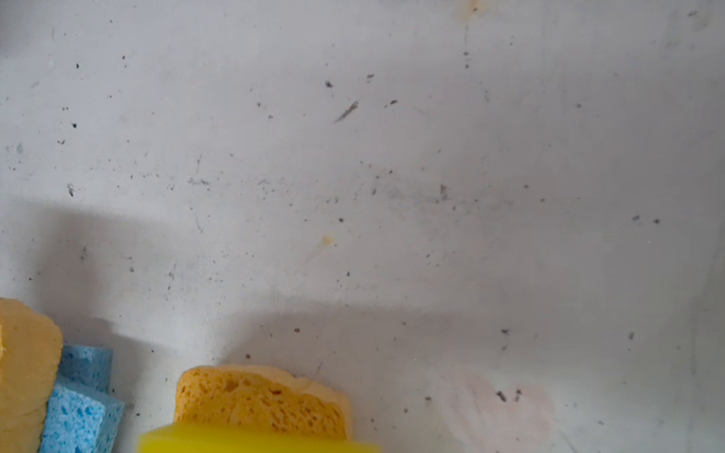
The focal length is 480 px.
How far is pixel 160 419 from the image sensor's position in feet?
0.614

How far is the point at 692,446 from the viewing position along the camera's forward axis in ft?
0.586

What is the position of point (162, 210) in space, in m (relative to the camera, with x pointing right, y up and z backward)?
(-0.091, 0.007, -0.206)

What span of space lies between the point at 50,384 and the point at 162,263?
6.6cm

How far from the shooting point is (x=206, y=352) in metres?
0.192

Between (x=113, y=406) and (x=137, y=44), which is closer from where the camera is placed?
(x=113, y=406)

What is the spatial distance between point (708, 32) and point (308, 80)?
138 mm

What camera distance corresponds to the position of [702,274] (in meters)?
0.190

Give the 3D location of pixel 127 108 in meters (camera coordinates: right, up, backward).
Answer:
(-0.112, 0.053, -0.218)

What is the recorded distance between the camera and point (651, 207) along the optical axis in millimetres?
195

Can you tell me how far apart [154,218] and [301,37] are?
9.8cm

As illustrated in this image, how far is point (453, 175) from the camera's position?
0.202 m

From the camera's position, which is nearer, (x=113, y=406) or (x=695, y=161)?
(x=113, y=406)

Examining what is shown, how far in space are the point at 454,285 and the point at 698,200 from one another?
8.0 centimetres

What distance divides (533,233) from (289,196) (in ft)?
0.302

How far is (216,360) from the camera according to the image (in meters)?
0.191

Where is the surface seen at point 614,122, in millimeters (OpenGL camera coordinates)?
(84, 32, -202)

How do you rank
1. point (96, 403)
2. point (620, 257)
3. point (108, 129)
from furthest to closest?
point (108, 129)
point (620, 257)
point (96, 403)

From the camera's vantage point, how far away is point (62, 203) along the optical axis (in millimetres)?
210

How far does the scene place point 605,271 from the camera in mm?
192

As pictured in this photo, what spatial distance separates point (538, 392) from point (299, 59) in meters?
0.154

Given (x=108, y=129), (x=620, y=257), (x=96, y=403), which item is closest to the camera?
(x=96, y=403)
